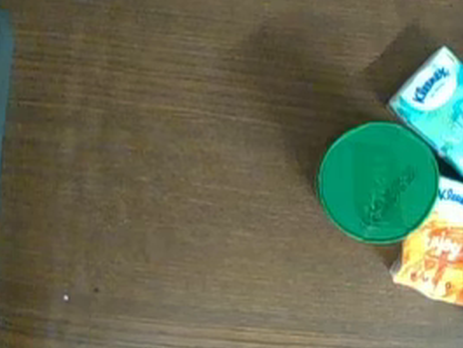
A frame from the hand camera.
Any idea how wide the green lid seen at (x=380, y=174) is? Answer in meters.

Approximately 0.065m

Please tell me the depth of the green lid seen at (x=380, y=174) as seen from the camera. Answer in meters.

Approximately 0.310m

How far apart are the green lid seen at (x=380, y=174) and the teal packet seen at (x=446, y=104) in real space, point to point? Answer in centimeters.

Approximately 8.3cm

